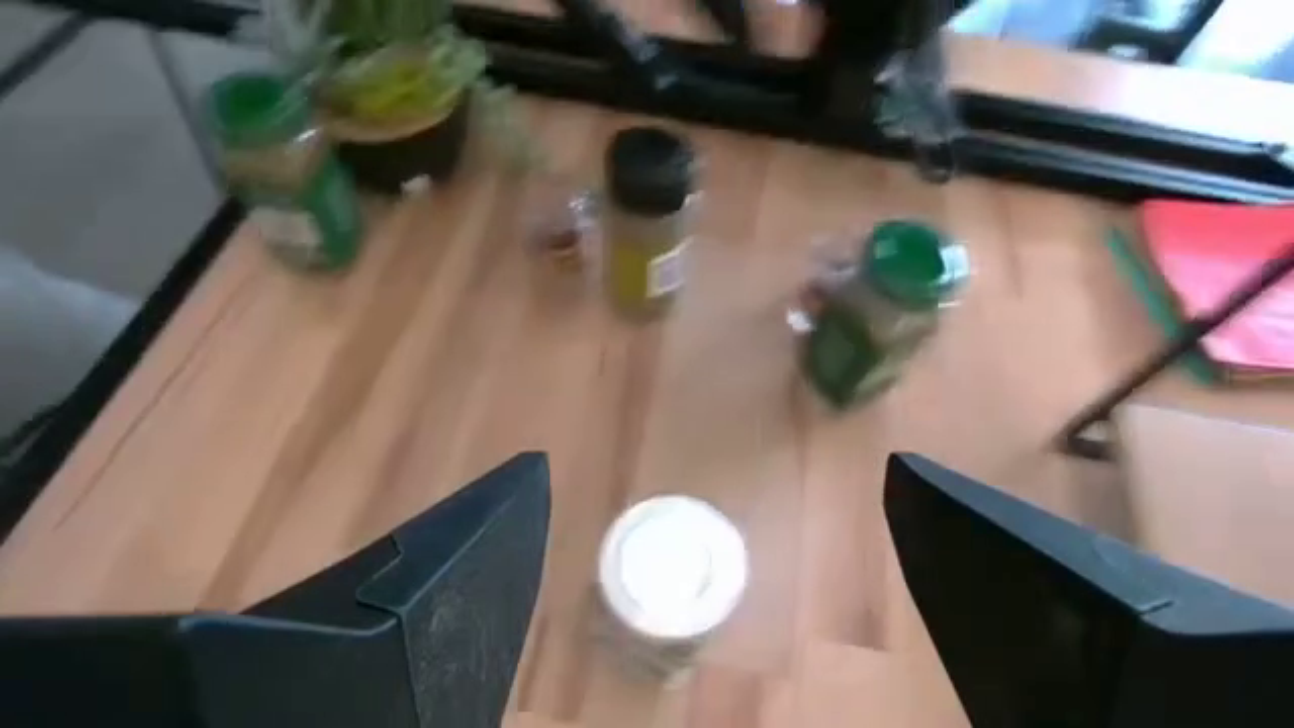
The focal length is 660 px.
[request] Find the true width of the jar @ [286, 174].
[reply] 5.2 centimetres.
[request] Find the true width of the white cap.
[reply] 4.6 centimetres.
[request] depth from camera for the jar @ [286, 174]
[reply] 32.0 centimetres.
